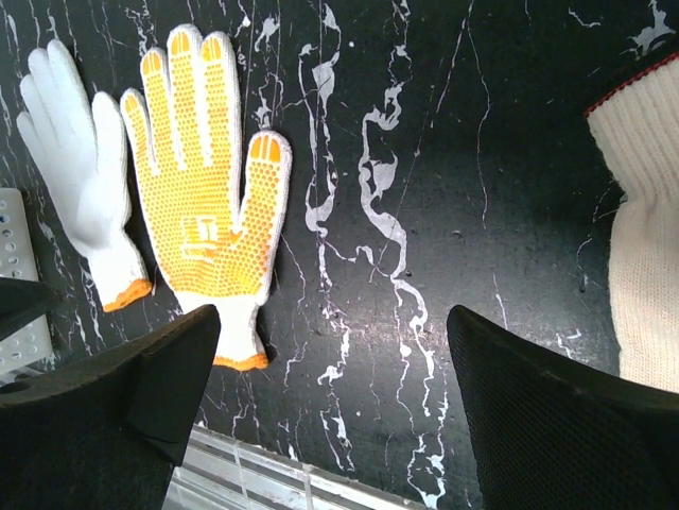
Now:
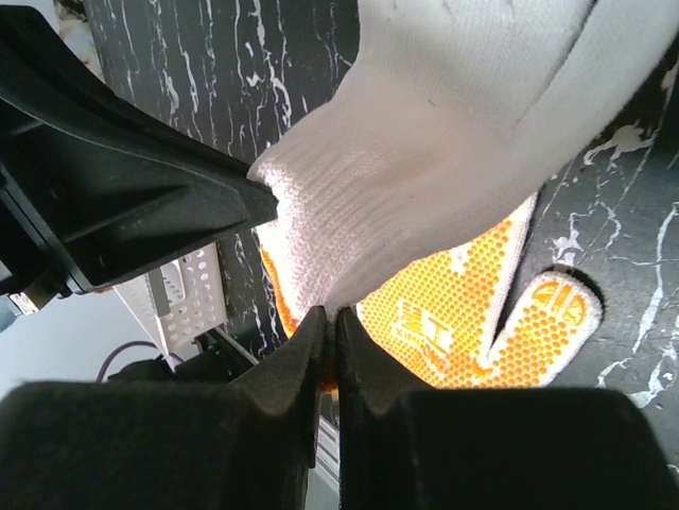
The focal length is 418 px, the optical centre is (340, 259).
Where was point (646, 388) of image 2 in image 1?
[328, 193]
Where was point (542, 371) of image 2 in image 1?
[272, 215]
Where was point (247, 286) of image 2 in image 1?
[69, 297]
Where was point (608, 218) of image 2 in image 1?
[276, 81]
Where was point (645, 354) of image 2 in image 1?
[319, 167]
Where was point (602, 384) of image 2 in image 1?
[308, 207]
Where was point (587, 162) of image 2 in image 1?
[256, 50]
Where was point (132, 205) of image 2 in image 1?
out of view
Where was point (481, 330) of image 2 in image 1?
[228, 200]
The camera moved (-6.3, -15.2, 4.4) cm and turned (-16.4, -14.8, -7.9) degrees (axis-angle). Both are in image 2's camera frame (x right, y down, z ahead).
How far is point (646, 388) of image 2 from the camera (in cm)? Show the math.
Same point in image 1: (328, 193)
Lens distortion: small
With the camera's turn undone = (328, 193) rotated by (16.4, 14.8, 7.9) degrees = (462, 63)
Disparity in y = 63 - 388 = -325 px
Pixels from centre = 63 - 259 = -196 px
Depth = (focal length * move down - pixels from centre * move ahead) / disparity = (418 * (-15.2) - (-196) * 4.4) / (-325) = (-6353.6 - (-862.4)) / (-325) = -5491.2 / (-325) = 16.9 cm
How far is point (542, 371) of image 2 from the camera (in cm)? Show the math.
Same point in image 1: (272, 215)
Lens distortion: small
With the camera's turn undone = (272, 215) rotated by (16.4, 14.8, 7.9) degrees = (396, 85)
Disparity in y = 85 - 371 = -286 px
Pixels from centre = 85 - 259 = -174 px
Depth = (focal length * move down - pixels from centre * move ahead) / disparity = (418 * (-15.2) - (-174) * 4.4) / (-286) = (-6353.6 - (-765.6)) / (-286) = -5588 / (-286) = 19.5 cm
